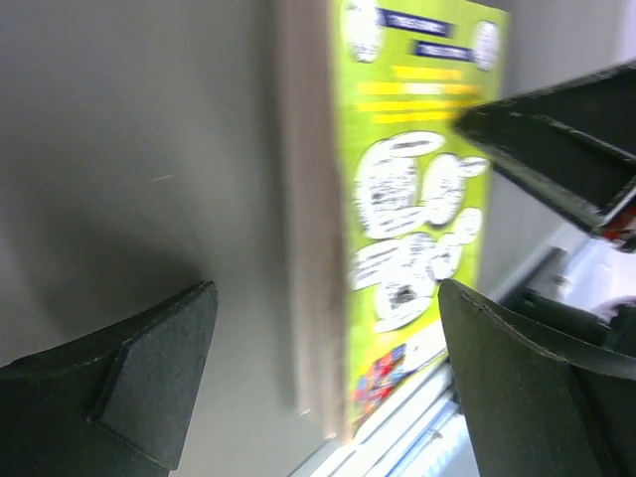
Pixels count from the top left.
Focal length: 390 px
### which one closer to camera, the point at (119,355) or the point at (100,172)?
The point at (119,355).

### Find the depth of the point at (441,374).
30.4 centimeters.

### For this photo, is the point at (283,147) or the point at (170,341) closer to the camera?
The point at (170,341).

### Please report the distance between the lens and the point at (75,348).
8.4 centimeters.

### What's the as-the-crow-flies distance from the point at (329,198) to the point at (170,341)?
7.7 centimeters.

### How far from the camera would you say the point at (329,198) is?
15.2 centimeters.

